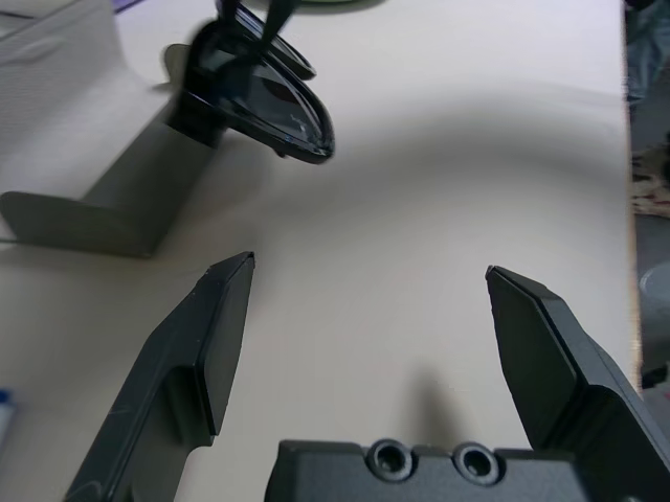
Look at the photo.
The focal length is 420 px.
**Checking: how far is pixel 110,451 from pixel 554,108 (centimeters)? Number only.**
31.8

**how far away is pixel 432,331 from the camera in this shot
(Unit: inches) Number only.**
6.1

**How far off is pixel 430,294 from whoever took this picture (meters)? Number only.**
0.166

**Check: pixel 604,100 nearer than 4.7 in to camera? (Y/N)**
N

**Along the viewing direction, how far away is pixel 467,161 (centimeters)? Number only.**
23.4

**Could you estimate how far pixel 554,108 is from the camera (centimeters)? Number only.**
28.5

